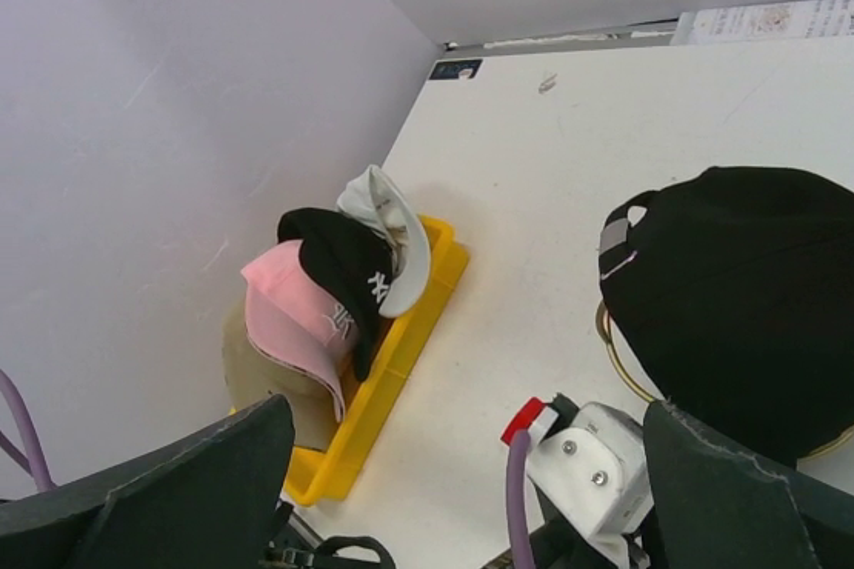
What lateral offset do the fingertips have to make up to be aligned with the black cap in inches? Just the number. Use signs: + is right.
+5.5
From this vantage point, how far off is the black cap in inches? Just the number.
11.4
